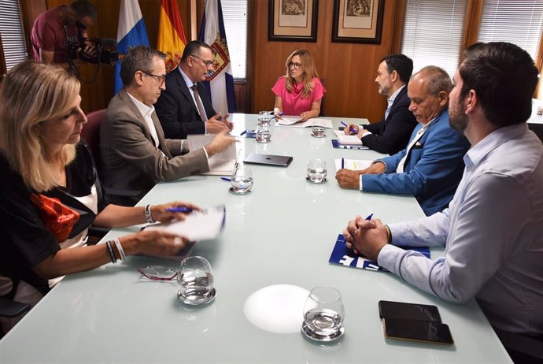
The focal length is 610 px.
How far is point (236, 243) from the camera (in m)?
1.716
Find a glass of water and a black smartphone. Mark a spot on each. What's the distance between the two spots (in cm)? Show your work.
Glass of water: at (323, 313), depth ≈ 135.9 cm
Black smartphone: at (417, 331), depth ≈ 134.7 cm
Offset across the image ≈ 20.8 cm
Depth offset = 135.9 − 134.7 = 1.2 cm
Straight-line distance = √(offset across the image² + depth offset²) = √(20.8² + 1.2²) = 20.8 cm
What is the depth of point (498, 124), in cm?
155.8
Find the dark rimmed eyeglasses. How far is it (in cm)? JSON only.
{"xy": [158, 273], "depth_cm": 154.6}
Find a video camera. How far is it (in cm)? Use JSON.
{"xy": [98, 43], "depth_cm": 385.9}
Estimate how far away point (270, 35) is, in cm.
490.5
